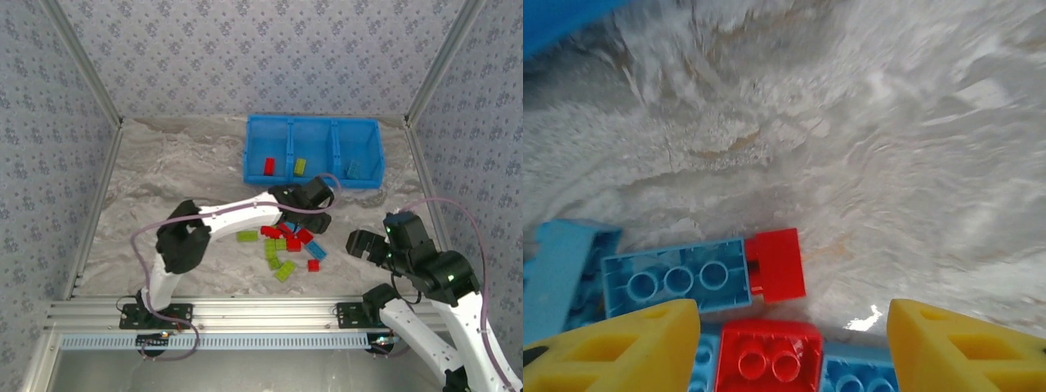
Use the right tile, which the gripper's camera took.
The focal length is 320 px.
- Figure out whether the red brick @ <768, 355> lies left or right of the hand.
- Left!
- Along the gripper's pointing direction, how far is the fingertip plane from the red brick @ <768, 355>?
- Approx. 0.035 meters.
- Per the end effector's camera, does it need to go up or down to point at the red brick @ <768, 355>?
- Camera frame says down.
